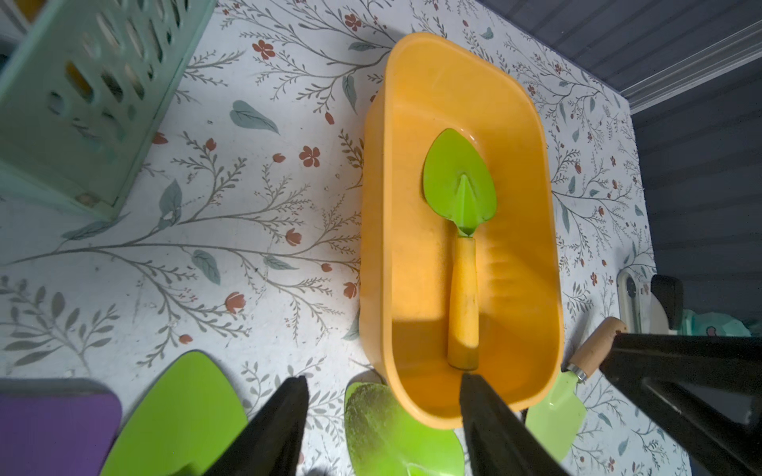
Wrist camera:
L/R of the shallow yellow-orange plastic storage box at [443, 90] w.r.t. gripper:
Right.
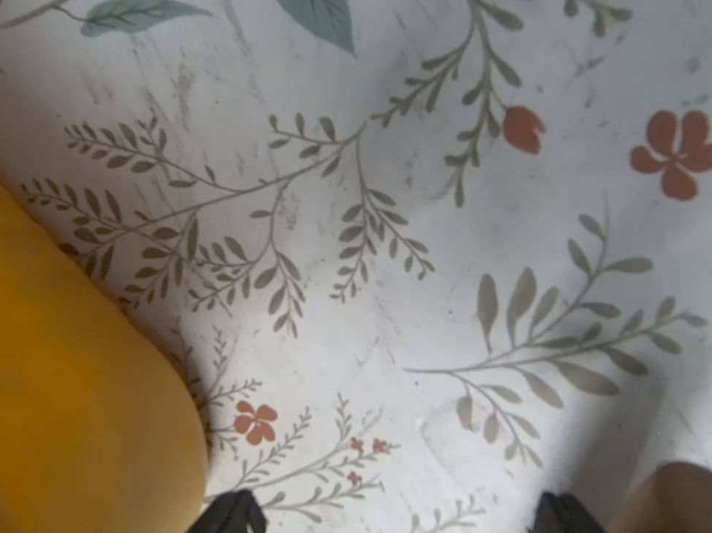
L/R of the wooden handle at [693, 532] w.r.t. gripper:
Right.
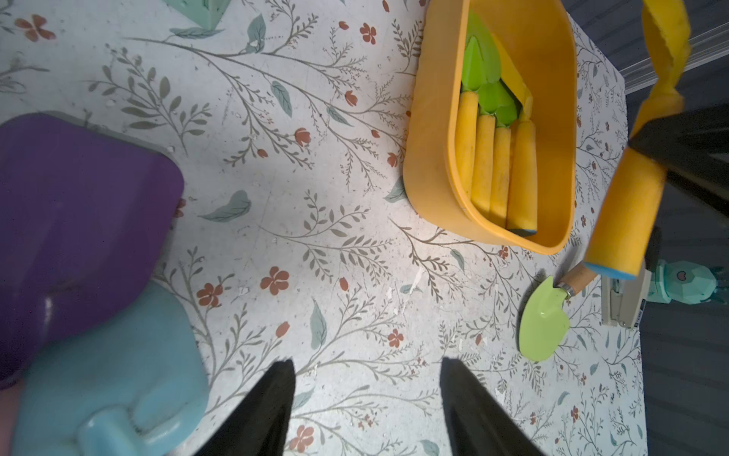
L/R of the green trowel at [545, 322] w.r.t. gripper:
Right.
